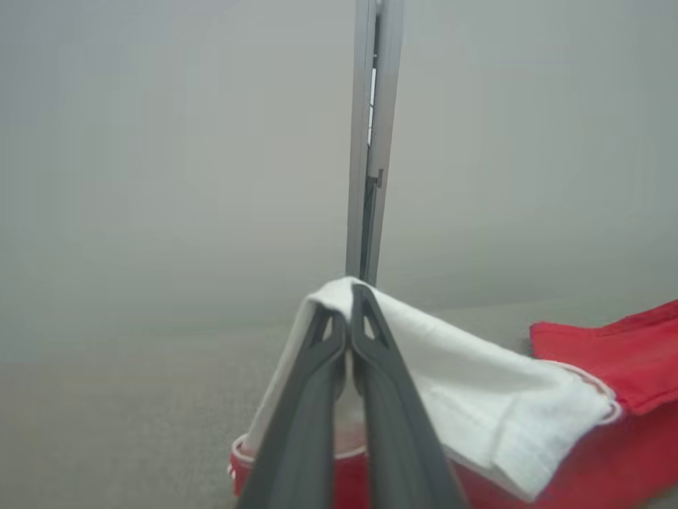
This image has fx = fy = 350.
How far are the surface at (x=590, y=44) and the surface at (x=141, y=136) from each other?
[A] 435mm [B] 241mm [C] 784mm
[C]

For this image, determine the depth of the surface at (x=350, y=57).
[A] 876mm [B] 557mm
[B]

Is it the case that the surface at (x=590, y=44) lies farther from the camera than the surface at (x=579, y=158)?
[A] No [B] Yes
[A]

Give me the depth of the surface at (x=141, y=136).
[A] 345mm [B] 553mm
[B]

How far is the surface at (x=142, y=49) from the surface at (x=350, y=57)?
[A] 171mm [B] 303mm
[B]

